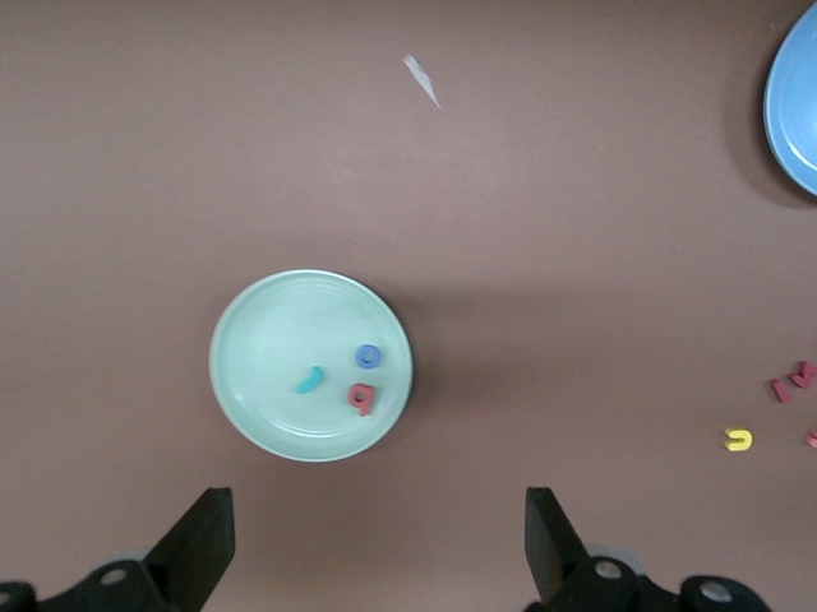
Q: State the lateral offset of the green plate located at (299, 321) with respect to the gripper tips.
(A) right: 10.4 centimetres
(B) left: 10.4 centimetres
A: (B) left: 10.4 centimetres
Q: Tell me whether the jaws would still fall short of the green plate located at (299, 321) once pushed 50 centimetres along their axis.
(A) No
(B) Yes
A: (A) No
Q: I'd like to know the vertical offset, gripper frame, from my fingers' line to the green plate located at (299, 321).
(A) up: 2.3 centimetres
(B) down: 2.3 centimetres
A: (A) up: 2.3 centimetres
